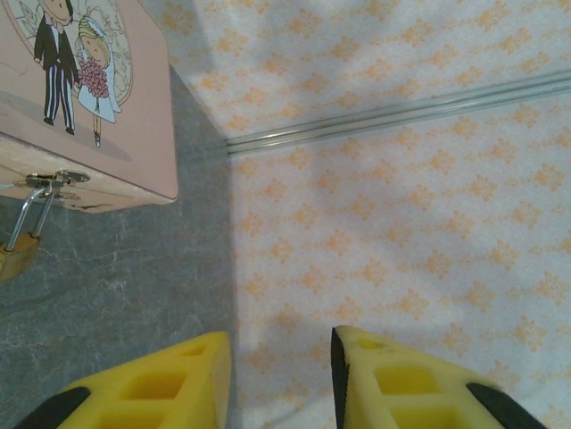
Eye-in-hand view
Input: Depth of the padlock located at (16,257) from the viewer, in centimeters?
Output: 22.6 centimeters
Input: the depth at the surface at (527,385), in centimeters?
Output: 59.6 centimeters
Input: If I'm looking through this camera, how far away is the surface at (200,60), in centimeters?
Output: 61.3 centimeters
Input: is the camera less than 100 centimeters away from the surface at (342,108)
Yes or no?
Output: yes
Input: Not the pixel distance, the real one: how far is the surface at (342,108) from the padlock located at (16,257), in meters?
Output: 0.683 meters
